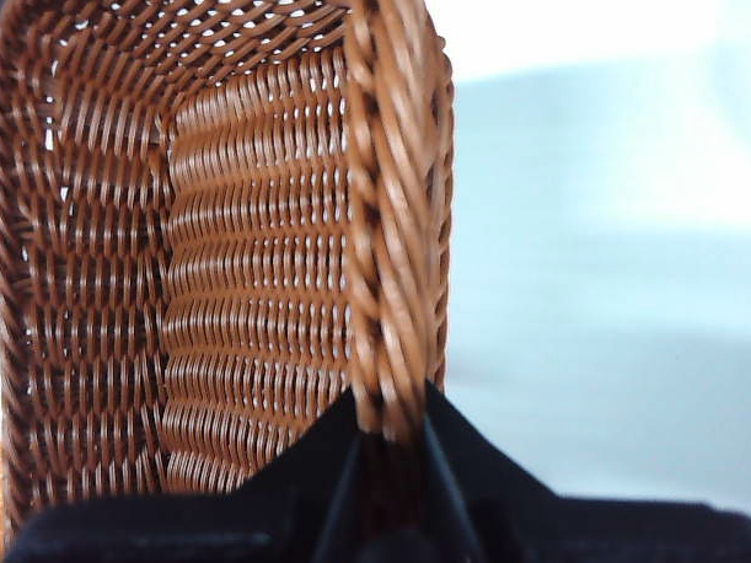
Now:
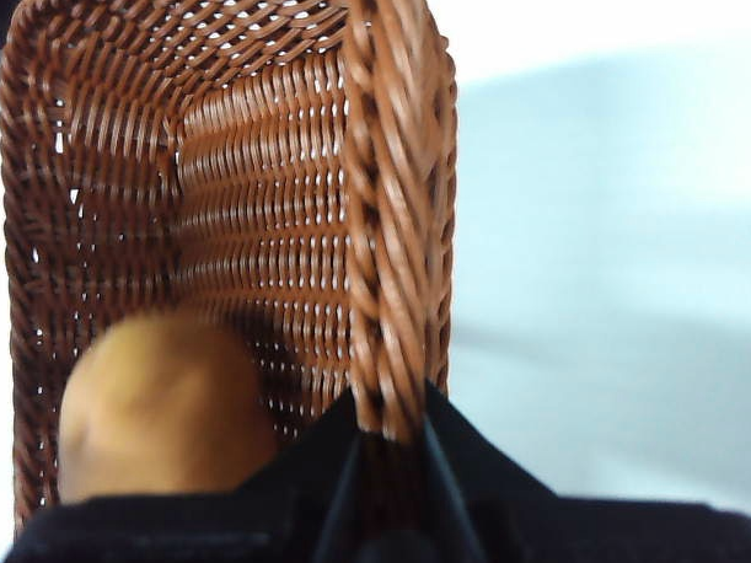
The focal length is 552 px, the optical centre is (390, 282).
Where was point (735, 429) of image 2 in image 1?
[494, 403]
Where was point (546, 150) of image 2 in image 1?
hidden
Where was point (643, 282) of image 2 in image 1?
hidden
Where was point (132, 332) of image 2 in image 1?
moved
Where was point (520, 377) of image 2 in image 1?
hidden
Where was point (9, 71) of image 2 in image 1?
moved
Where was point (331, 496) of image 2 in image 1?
on the gripper
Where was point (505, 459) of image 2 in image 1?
on the gripper
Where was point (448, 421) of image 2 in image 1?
on the gripper
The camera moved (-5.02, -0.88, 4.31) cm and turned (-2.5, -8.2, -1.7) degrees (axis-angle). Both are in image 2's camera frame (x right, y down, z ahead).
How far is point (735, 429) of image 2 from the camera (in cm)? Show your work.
In image 1: (494, 403)
Lens distortion: small
Without the rotation = (494, 403) rotated by (2.5, 8.2, 1.7) degrees = (574, 386)
Parallax in x = 574 - 735 = -161 px
Pixels from centre = 574 - 390 = 184 px
Depth = (focal length * move right - pixels from centre * move ahead) / parallax = (552 * (-5.02) - 184 * 4.31) / (-161) = (-2771.04 - 793.04) / (-161) = -3564.08 / (-161) = 22.1 cm
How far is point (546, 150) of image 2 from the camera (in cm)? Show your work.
In image 1: hidden, so can't triangulate
Depth ~ 30.2 cm
